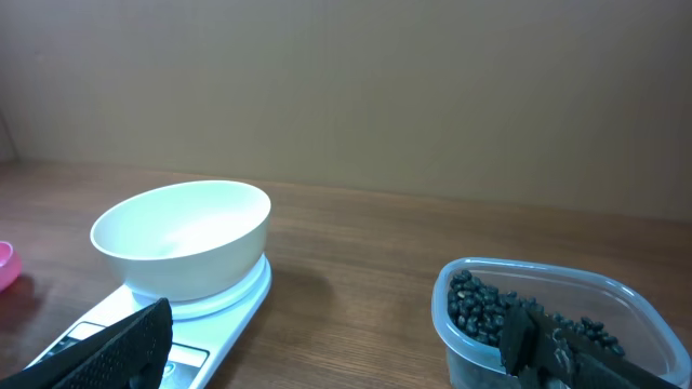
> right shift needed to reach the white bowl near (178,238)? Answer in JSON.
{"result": false}
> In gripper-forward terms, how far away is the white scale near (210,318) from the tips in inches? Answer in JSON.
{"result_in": 6.8}
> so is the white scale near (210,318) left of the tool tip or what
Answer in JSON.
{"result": true}
